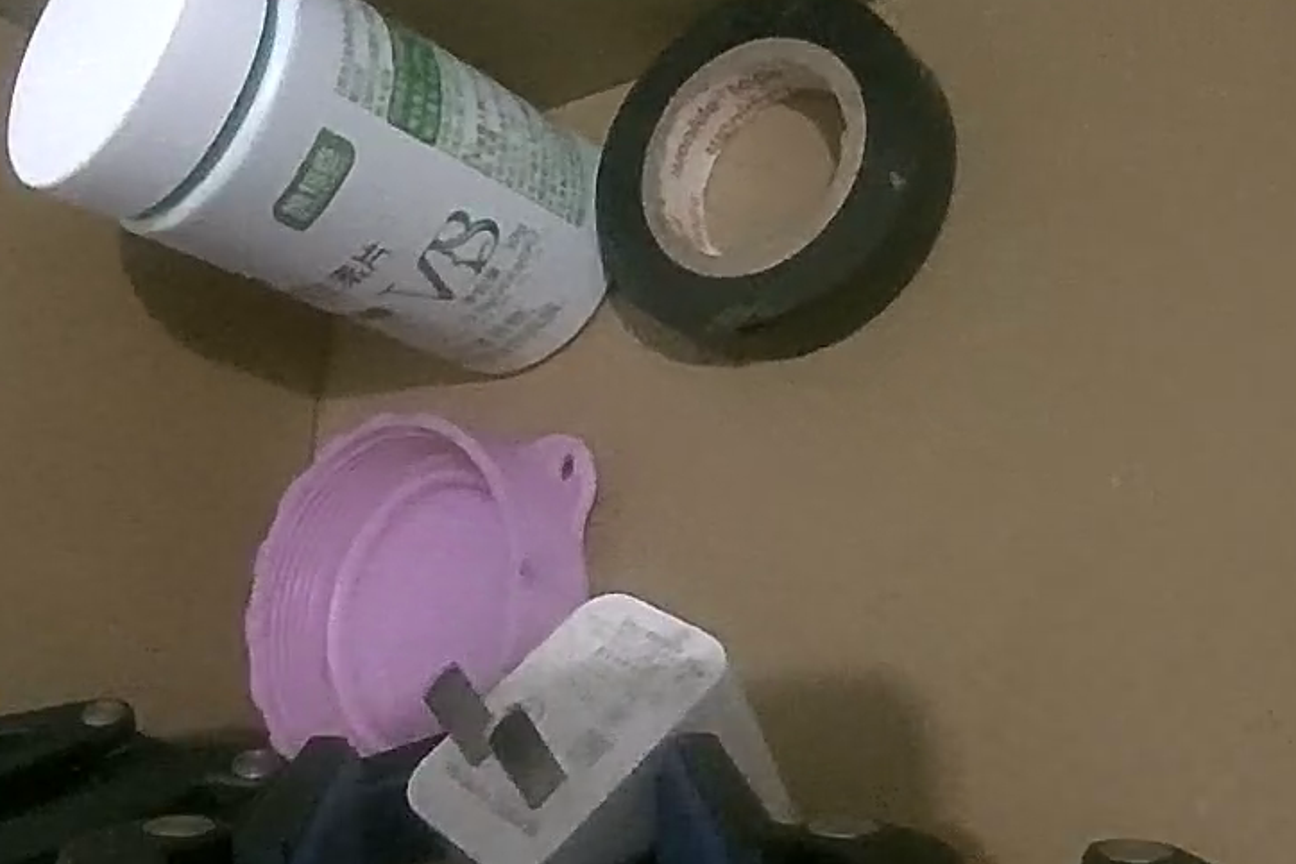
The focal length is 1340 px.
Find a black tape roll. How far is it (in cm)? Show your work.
Position in the image: (793, 40)
Opposite edges: (640, 313), (907, 46)
Size in the image = sqrt((907 - 640)^2 + (313 - 46)^2) = 378 px
Physical size ≈ 6.6 cm
Distance = focal length * physical size / size in the image = 1340 * 6.6 / 378 = 23.4 cm
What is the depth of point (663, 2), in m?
0.243
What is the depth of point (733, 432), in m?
0.232
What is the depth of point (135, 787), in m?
0.180
